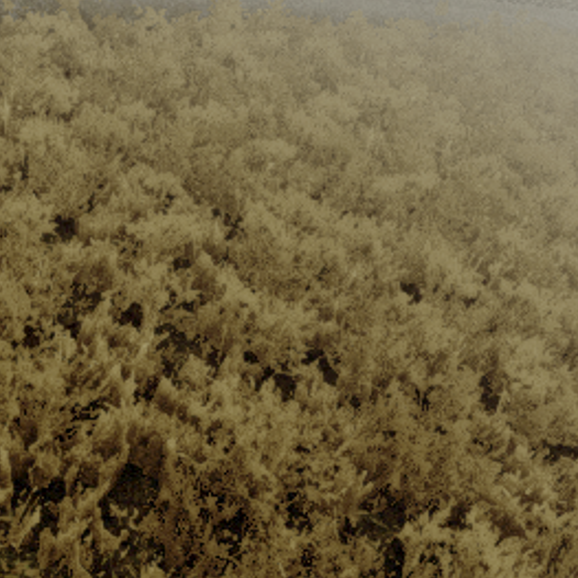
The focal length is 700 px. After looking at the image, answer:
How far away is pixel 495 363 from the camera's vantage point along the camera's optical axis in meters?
6.54

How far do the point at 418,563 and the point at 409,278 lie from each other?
3.27 metres

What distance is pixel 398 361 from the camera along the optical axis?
5.78 meters

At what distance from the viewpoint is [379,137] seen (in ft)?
30.9

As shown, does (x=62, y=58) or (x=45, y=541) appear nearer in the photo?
(x=45, y=541)

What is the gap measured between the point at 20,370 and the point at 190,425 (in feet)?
3.68

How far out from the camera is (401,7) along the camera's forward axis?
16.6 metres

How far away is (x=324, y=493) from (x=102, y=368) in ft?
5.11

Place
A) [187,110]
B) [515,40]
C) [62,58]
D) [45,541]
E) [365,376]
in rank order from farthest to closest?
[515,40] > [62,58] > [187,110] > [365,376] > [45,541]

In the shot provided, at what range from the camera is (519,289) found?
694cm

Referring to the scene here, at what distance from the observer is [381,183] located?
810 cm

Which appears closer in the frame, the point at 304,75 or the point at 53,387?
the point at 53,387

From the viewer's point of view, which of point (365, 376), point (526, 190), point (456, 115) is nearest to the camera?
point (365, 376)

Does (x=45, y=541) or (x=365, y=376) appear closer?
(x=45, y=541)

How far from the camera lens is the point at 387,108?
1044 cm

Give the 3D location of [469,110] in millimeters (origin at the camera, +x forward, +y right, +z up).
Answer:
(11515, 3009, 3026)

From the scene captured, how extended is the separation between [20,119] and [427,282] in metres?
4.23

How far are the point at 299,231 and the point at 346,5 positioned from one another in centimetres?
983

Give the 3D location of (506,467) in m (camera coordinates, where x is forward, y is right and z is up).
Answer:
(5.71, 1.61, -1.24)

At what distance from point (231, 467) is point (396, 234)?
13.0ft

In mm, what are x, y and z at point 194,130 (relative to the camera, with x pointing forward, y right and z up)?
(6778, -941, 1596)

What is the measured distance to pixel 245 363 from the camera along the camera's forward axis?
5.27 metres

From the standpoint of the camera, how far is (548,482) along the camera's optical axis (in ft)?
17.5
